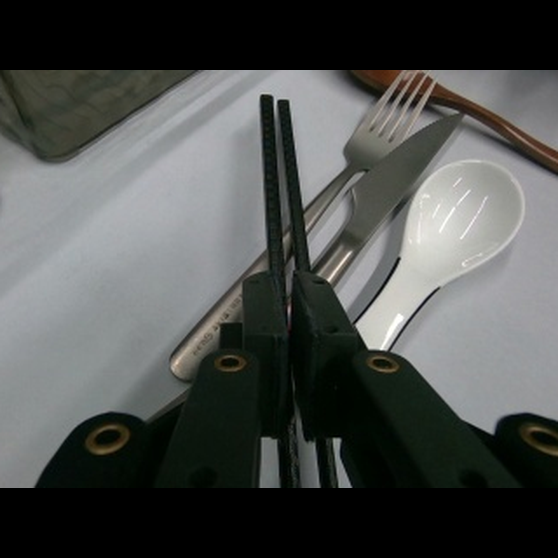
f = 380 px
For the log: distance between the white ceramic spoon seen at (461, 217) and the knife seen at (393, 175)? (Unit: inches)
1.5
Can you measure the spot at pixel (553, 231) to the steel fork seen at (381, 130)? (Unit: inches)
3.8
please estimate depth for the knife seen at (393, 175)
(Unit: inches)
7.3
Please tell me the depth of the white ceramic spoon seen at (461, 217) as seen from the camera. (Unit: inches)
6.6
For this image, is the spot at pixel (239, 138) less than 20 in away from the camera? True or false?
true
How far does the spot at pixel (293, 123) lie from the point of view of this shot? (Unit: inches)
7.9
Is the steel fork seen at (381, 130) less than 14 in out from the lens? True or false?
true
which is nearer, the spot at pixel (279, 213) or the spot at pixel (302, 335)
spot at pixel (302, 335)
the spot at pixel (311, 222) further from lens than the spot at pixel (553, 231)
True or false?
false
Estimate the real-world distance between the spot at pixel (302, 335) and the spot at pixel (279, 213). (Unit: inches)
2.8
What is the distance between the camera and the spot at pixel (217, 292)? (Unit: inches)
5.6
